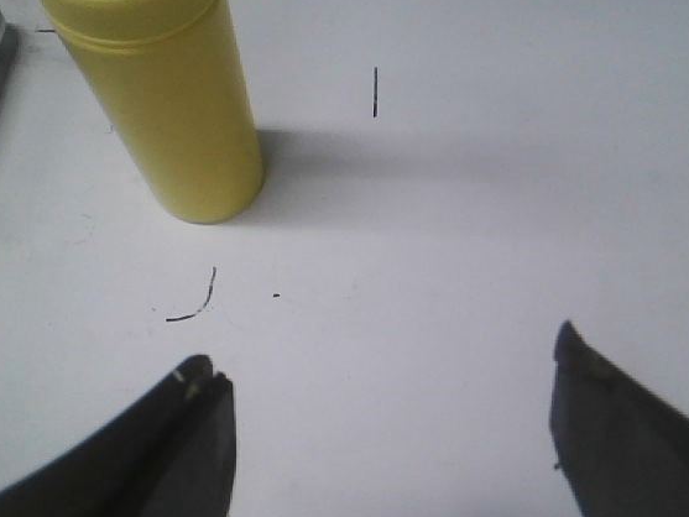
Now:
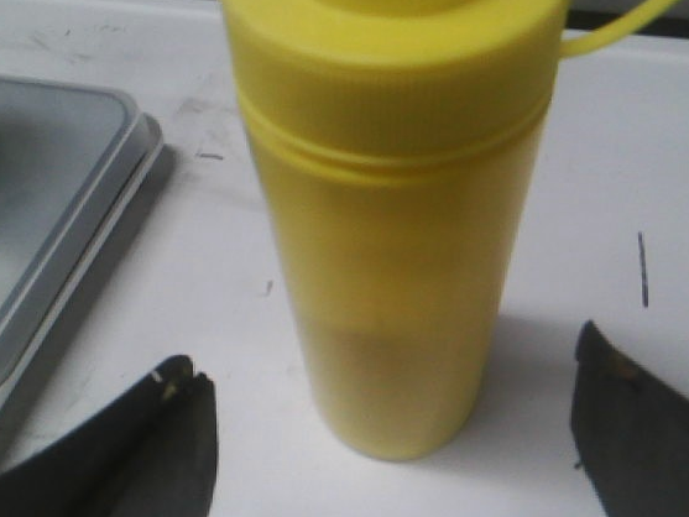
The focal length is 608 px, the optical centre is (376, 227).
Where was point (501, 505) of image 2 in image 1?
[277, 239]
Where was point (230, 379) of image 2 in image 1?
[93, 189]
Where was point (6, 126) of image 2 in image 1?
out of view
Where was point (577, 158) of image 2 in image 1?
[333, 14]
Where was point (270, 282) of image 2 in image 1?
[112, 124]
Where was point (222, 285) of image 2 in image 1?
[76, 129]
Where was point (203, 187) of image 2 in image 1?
[46, 56]
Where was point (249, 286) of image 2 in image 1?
[97, 128]
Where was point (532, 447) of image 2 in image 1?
[296, 206]
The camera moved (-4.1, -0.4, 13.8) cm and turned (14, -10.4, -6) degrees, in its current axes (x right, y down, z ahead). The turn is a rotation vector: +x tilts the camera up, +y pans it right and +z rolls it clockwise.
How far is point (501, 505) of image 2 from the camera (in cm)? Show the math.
In image 1: (277, 239)
Lens distortion: small
Corrected for the turn = (277, 239) rotated by (-14, 10.4, 6) degrees = (378, 385)
Disparity in x = 378 - 501 = -123 px
Pixels from centre = 378 - 376 = 2 px
Depth = (focal length * move right - pixels from centre * move ahead) / disparity = (608 * (-4.1) - 2 * 13.8) / (-123) = (-2492.8 - 27.6) / (-123) = -2520.4 / (-123) = 20.5 cm
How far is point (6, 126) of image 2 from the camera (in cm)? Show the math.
In image 1: out of view, so can't triangulate
Depth by eye: about 27.6 cm
